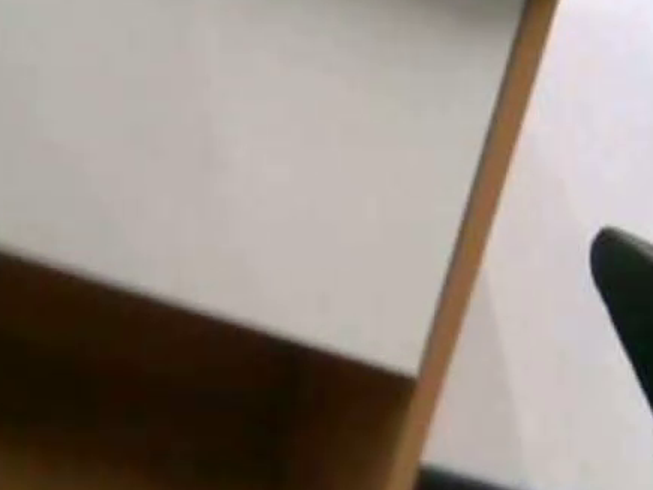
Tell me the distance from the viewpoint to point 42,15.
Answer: The camera is 0.288 meters from point 42,15.
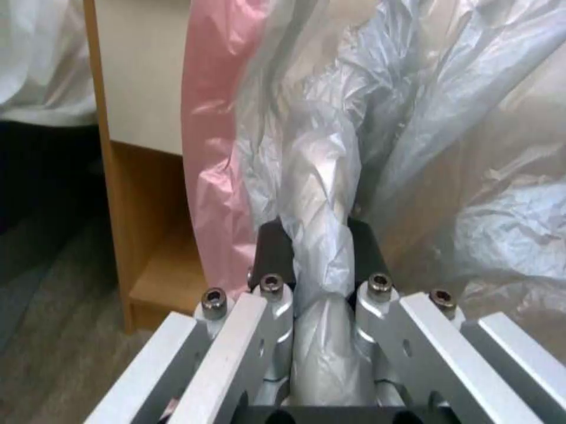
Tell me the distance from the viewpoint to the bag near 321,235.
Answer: The camera is 0.100 meters from the bag near 321,235.
